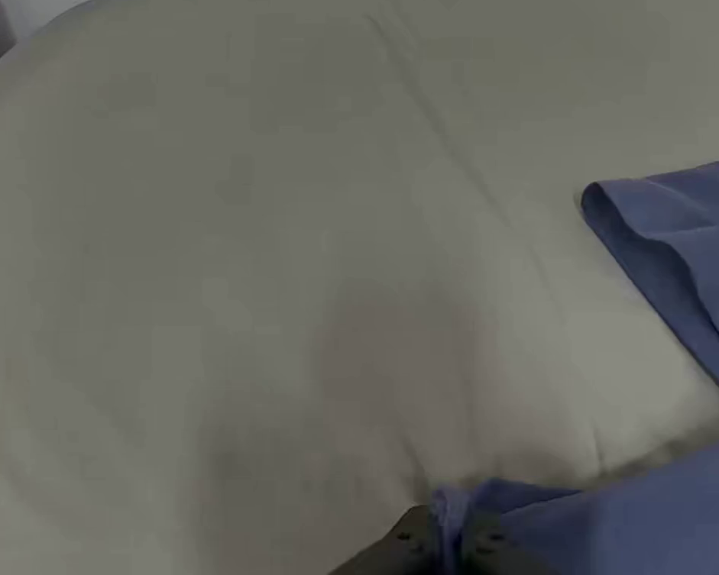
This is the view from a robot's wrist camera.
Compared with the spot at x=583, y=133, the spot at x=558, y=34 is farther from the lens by 7 centimetres.
